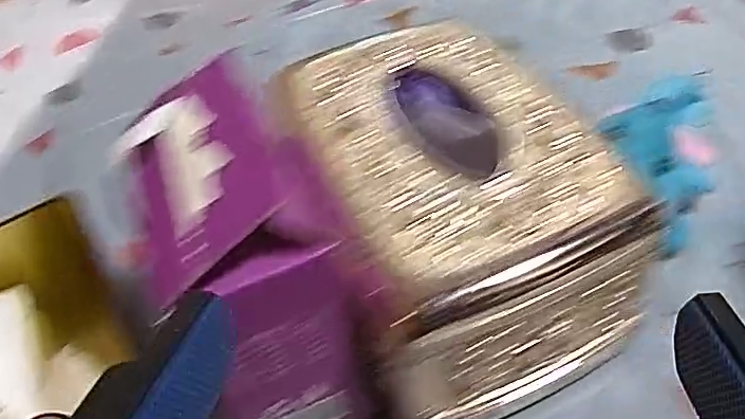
1. Is the part of the purple box seen at (237, 225) lost if only the left half of the frame is kept?
no
2. If you faced the camera, which of your ears, right or left, would be farther from the purple box seen at (237, 225)?
left
